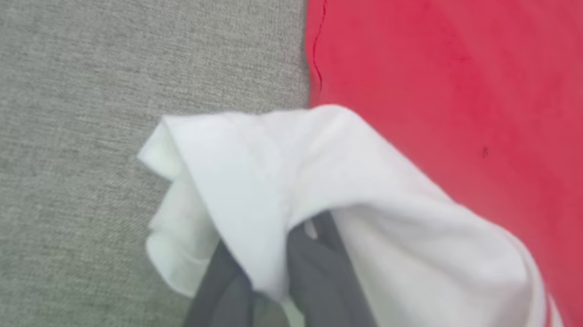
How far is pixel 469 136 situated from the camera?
0.598 ft

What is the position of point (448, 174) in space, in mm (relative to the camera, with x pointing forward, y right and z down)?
(174, 63, 4)

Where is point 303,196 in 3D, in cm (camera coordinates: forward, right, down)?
(9.0, 0.2, 0.7)

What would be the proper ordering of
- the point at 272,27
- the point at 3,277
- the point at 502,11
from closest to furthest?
the point at 3,277 < the point at 272,27 < the point at 502,11

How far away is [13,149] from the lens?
13.6cm

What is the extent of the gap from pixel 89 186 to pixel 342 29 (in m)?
0.116

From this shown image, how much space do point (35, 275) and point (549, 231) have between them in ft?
0.617

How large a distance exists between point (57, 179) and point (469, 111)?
6.32 inches

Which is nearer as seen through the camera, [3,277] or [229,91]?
[3,277]

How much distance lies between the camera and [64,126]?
143 mm

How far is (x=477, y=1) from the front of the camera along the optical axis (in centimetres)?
21.5

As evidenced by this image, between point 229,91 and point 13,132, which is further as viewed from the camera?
point 229,91

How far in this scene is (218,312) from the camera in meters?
0.068

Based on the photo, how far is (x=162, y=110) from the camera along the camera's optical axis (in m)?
0.153

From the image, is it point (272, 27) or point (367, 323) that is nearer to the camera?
point (367, 323)

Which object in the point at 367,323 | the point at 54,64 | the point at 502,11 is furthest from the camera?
the point at 502,11

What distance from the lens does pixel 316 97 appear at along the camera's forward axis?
16.9cm

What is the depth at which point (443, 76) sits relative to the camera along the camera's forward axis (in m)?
0.189

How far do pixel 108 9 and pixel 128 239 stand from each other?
8.7 cm

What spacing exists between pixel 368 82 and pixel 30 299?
5.48 inches

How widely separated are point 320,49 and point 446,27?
0.220 feet

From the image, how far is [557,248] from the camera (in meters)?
0.176

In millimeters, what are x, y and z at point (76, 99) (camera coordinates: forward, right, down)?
(147, -72, -21)
